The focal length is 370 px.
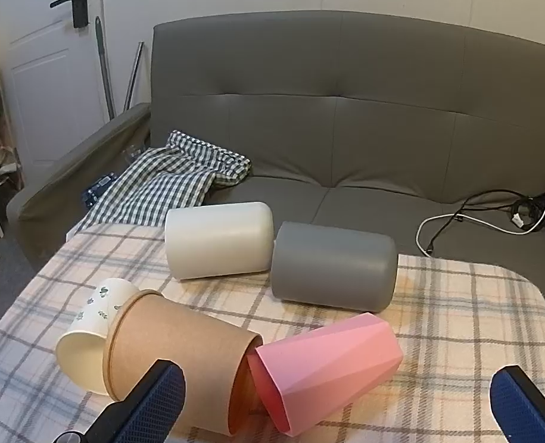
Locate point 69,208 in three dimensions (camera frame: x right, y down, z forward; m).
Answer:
(-0.547, -0.046, 0.879)

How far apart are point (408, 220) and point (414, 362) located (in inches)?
22.92

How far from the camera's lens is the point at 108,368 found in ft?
0.686

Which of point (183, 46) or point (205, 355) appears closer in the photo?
point (205, 355)

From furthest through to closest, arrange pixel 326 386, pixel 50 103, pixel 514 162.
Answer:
pixel 50 103
pixel 514 162
pixel 326 386

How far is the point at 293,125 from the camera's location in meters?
0.945

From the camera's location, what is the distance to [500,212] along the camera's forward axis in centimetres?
79.7

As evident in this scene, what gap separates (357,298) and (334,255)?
42mm

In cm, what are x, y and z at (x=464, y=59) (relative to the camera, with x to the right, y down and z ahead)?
(42.8, -39.6, 72.0)

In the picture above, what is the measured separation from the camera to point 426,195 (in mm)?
885

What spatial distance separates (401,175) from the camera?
891 mm

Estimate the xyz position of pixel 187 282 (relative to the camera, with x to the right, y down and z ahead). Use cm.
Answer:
(-8.9, 6.1, 37.2)

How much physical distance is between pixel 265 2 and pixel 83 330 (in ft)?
3.233

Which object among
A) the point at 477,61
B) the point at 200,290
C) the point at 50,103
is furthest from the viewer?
the point at 50,103

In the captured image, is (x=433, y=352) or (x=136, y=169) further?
(x=136, y=169)

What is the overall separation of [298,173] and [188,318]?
79.6cm

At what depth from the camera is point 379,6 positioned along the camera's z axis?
0.825 metres

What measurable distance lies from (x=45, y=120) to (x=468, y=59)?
5.621 ft

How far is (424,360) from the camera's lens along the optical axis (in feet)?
0.882

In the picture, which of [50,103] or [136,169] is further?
[50,103]

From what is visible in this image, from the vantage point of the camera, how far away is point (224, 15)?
3.001 ft

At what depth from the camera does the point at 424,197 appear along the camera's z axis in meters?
0.891

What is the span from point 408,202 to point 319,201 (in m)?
0.222
